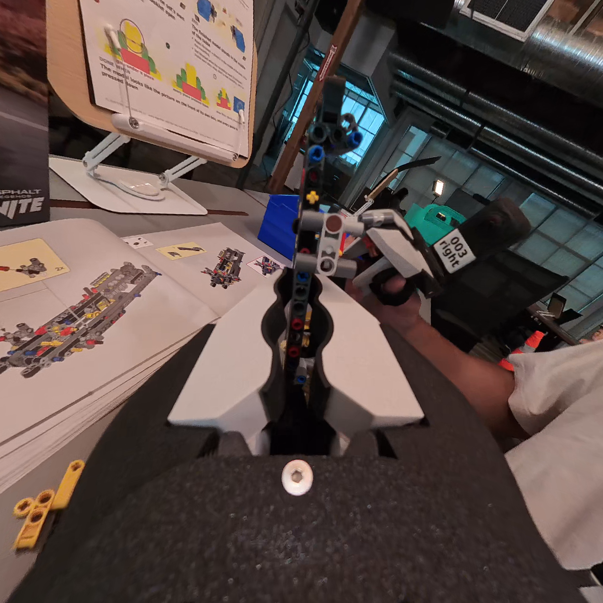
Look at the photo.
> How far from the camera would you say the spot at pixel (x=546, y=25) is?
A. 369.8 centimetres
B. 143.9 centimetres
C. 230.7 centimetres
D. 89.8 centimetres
C
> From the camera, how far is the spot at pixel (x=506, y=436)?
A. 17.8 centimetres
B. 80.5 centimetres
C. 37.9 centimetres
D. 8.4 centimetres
C
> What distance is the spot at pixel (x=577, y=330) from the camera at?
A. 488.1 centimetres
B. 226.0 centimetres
A
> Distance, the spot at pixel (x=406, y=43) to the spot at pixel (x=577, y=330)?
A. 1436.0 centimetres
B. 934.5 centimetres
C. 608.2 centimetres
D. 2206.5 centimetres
C
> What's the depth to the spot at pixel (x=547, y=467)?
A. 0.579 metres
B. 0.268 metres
B
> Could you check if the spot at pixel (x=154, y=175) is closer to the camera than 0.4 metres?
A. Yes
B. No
B
